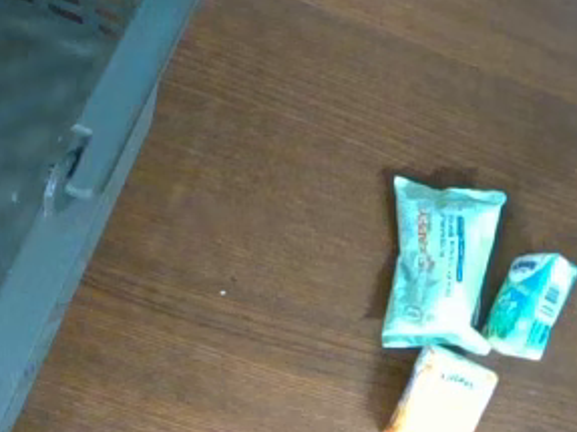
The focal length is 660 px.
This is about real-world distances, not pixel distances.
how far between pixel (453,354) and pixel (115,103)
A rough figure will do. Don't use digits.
thirty-four centimetres
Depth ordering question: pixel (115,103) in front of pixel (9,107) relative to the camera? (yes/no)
yes
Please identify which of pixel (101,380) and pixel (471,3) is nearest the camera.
pixel (101,380)
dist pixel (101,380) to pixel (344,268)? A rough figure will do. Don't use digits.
nineteen centimetres
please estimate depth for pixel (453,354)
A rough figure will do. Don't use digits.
forty-six centimetres
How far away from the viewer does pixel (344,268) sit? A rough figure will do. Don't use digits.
fifty centimetres
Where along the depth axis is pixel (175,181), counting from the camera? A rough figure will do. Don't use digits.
forty-nine centimetres
